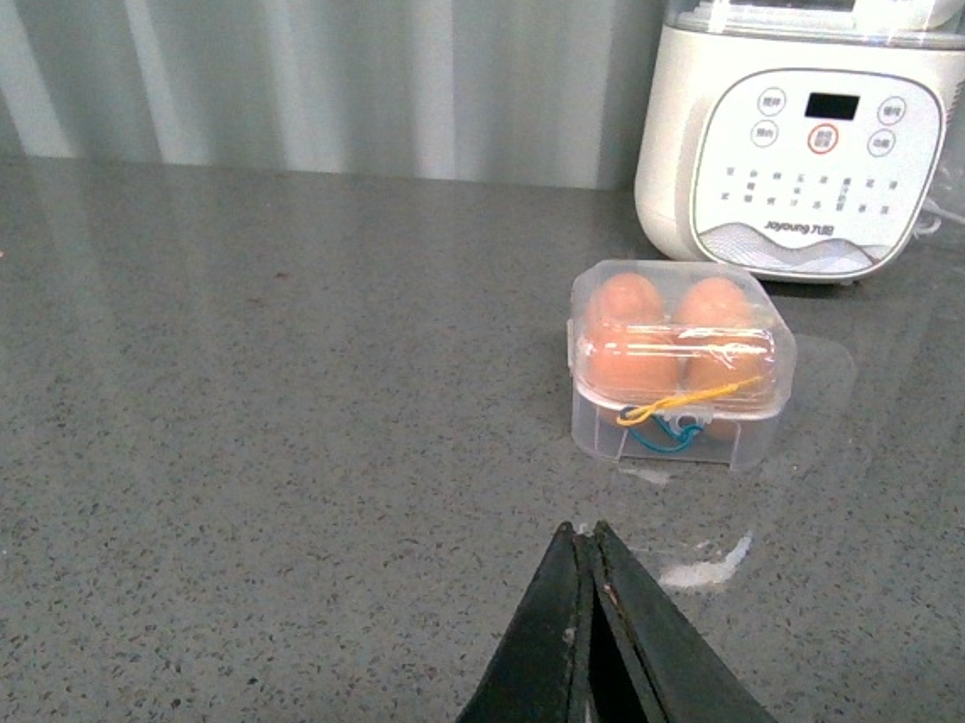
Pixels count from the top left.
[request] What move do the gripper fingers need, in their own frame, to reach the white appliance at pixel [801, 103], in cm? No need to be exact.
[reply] 17 centimetres right / 2 centimetres up / 38 centimetres forward.
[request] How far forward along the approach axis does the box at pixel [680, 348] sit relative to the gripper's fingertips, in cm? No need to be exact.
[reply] 19 centimetres.
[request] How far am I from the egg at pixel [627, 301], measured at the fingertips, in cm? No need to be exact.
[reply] 24 centimetres.
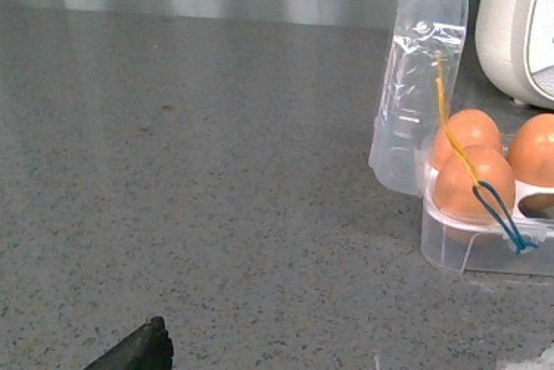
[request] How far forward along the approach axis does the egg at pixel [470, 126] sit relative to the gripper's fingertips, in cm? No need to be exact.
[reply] 23 centimetres.
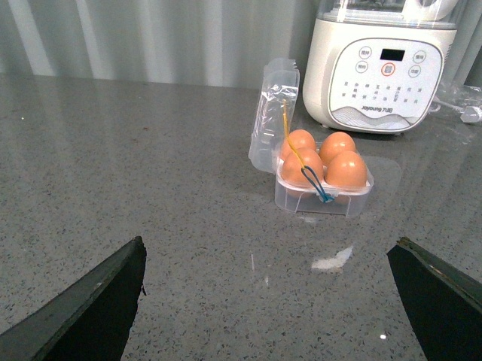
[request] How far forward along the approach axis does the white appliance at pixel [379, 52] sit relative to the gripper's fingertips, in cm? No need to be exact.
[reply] 37 centimetres.
